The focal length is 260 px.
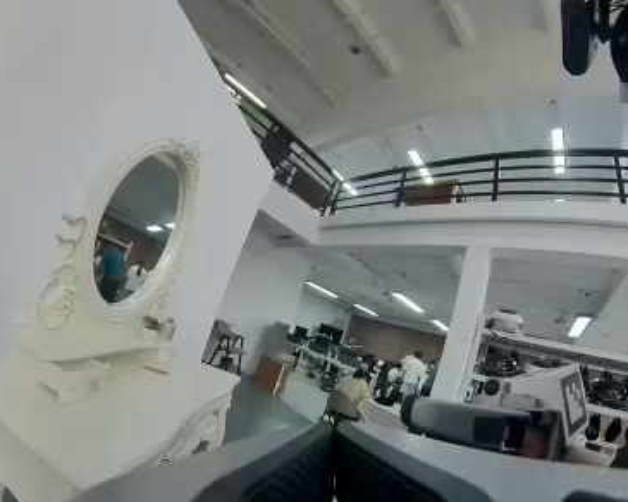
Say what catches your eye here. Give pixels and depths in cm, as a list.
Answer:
- table [100, 422]: 38.6 cm

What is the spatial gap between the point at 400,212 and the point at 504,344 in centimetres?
195.1

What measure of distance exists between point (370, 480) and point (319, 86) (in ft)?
20.52

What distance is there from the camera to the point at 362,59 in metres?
4.48

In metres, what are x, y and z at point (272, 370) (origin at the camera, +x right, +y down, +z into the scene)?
(-0.698, 1.943, 3.923)

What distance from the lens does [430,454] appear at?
0.06 m

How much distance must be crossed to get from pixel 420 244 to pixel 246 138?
2.15 meters

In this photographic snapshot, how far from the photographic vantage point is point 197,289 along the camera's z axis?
128.0 cm

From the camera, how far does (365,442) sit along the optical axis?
2.93 inches

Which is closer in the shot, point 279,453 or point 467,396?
point 279,453

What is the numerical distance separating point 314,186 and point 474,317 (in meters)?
3.06

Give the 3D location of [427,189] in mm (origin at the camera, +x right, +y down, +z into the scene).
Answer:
(1512, -859, 3348)

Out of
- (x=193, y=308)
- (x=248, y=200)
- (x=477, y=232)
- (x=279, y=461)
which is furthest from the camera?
(x=477, y=232)

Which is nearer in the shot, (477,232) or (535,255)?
(535,255)

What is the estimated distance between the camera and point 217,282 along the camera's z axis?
1.47 m

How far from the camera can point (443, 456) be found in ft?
0.19

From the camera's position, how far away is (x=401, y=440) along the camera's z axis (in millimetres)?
73

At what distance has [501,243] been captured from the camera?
86.00 inches
